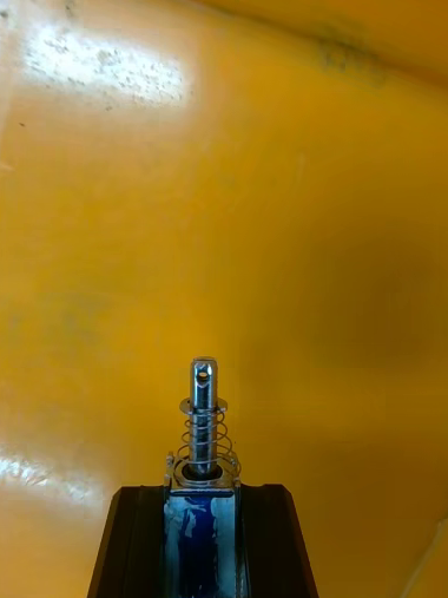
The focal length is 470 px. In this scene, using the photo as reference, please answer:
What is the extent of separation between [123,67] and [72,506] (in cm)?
12.7

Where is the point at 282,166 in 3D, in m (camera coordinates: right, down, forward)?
(0.015, -0.033, 0.116)

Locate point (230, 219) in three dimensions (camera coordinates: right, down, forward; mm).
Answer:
(2, -20, 119)

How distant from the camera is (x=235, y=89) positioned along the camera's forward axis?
110 mm

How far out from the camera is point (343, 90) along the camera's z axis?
111mm

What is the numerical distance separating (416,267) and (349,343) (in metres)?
0.03

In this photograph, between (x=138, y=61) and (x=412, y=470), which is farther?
(x=412, y=470)

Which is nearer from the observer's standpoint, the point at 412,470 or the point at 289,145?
the point at 289,145

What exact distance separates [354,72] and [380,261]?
4.7cm

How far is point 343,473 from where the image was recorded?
14.0cm

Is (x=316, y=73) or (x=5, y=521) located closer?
(x=316, y=73)

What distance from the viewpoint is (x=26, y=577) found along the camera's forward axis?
0.495 ft

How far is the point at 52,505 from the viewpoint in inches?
5.62

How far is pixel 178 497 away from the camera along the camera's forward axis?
9.3 cm

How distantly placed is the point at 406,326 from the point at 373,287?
0.01m

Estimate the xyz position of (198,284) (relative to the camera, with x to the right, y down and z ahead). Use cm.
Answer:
(-0.7, -0.4, 12.4)

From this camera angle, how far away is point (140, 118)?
0.11 meters

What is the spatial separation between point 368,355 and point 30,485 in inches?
4.25

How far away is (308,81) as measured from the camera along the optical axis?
110mm

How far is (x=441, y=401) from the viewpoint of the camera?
5.28 inches

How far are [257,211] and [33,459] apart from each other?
0.10m
